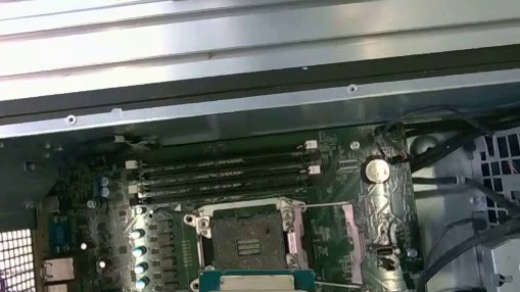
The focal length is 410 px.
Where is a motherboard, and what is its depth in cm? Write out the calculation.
Pixel: (144, 215)
Edges: (45, 256), (418, 243)
Apparent size = √((418 - 45)² + (256 - 243)²) = 373 px
Physical size ≈ 30.4 cm
Depth = focal length · physical size / apparent size = 410 · 30.4 / 373 = 33.4 cm
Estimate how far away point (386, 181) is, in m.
0.339
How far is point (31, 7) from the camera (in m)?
0.383
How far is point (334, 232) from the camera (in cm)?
33.7
